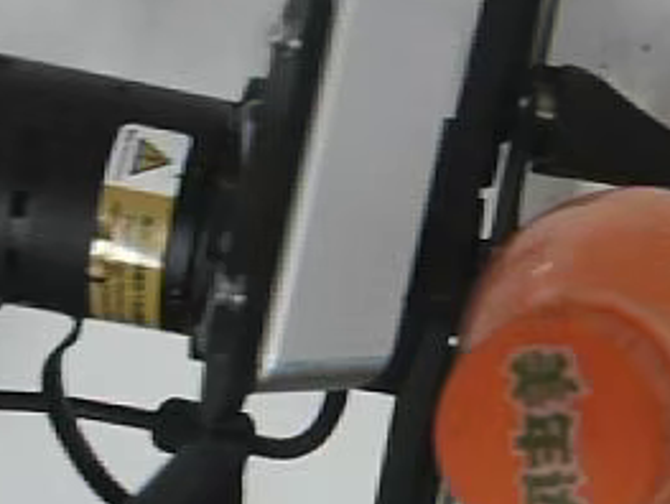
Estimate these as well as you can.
the spot at pixel (436, 294) range from camera (cm): 30.1
front-most of the spot at pixel (622, 171), the spot at pixel (329, 3): spot at pixel (329, 3)
which nearer the spot at pixel (128, 189) vs the spot at pixel (250, 278): spot at pixel (250, 278)
distance camera to the spot at pixel (396, 87) (cm): 24.7
the spot at pixel (566, 357)–the spot at pixel (128, 189) distance (cm): 17.1
depth reading for the spot at pixel (566, 357) (cm): 17.4
